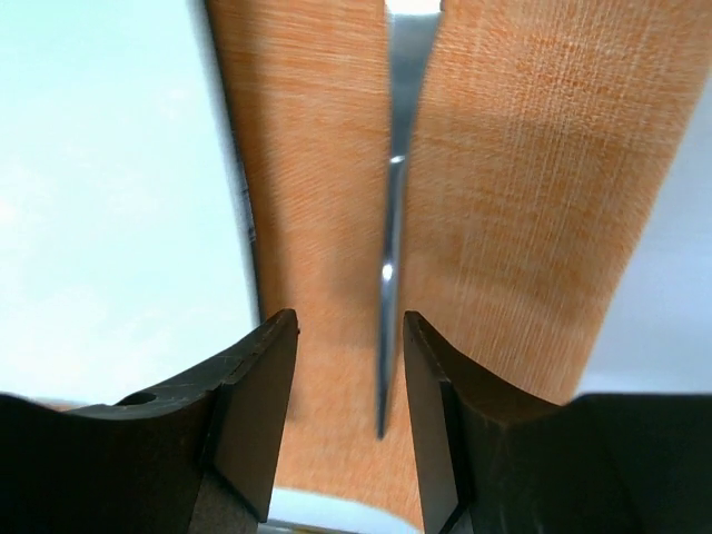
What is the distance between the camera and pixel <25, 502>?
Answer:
3.7 centimeters.
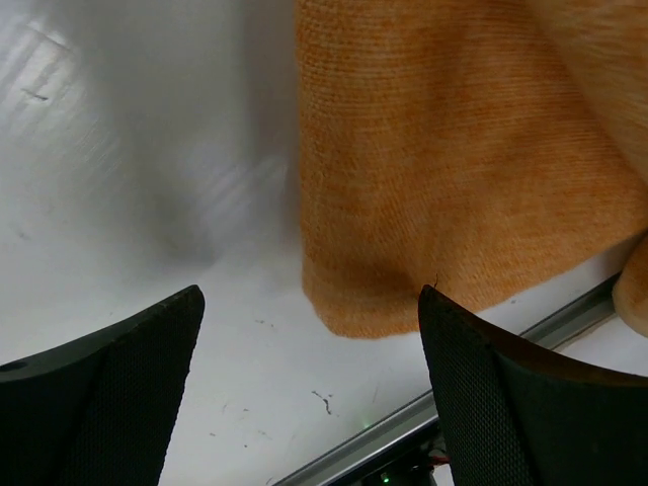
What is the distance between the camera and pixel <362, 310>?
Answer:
16.0 centimeters.
